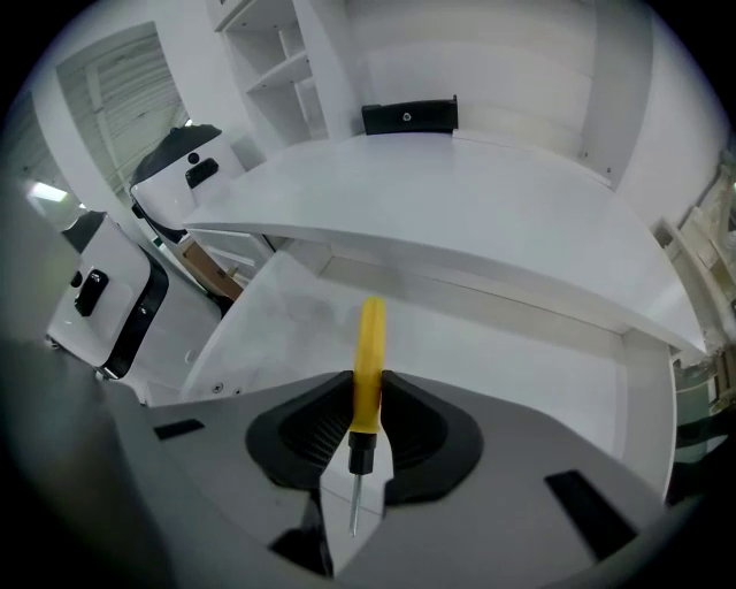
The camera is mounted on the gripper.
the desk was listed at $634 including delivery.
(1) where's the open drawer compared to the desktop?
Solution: under the desktop
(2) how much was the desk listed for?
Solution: the desk was listed for $634.
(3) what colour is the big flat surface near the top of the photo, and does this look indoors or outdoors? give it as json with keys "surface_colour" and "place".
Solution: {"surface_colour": "white", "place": "indoors"}
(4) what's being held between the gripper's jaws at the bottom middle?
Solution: it's a screwdriver with a yellow handle.
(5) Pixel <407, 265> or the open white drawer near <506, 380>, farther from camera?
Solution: That's pixel <407, 265>.
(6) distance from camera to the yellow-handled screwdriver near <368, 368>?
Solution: About 11.1 centimetres.
